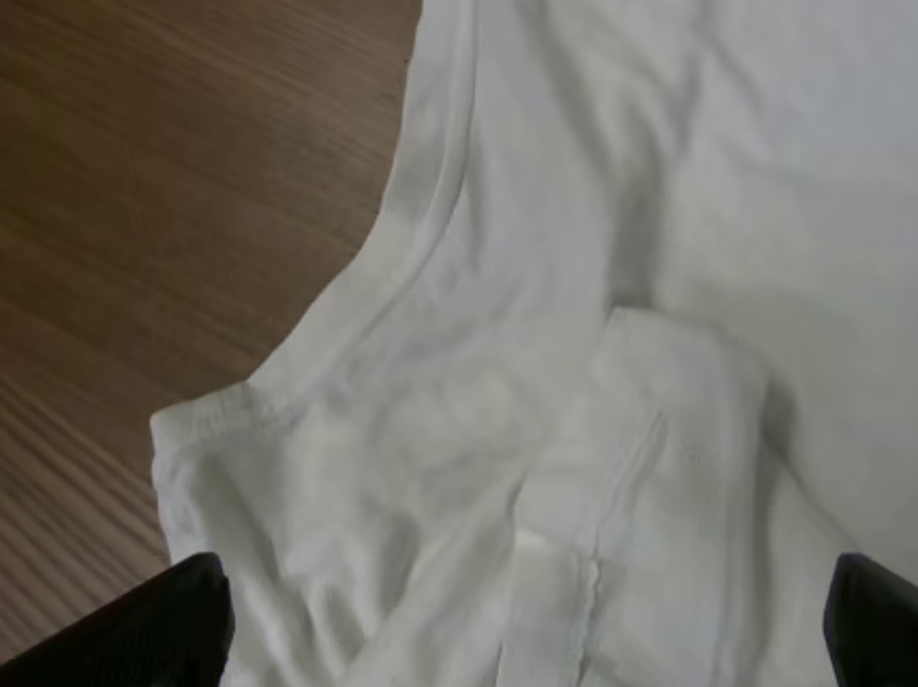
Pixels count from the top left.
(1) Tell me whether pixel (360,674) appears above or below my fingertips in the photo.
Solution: Below
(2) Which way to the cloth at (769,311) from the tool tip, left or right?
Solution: Right
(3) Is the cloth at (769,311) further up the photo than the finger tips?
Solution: Yes
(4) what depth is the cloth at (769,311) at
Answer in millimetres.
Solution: 192 millimetres
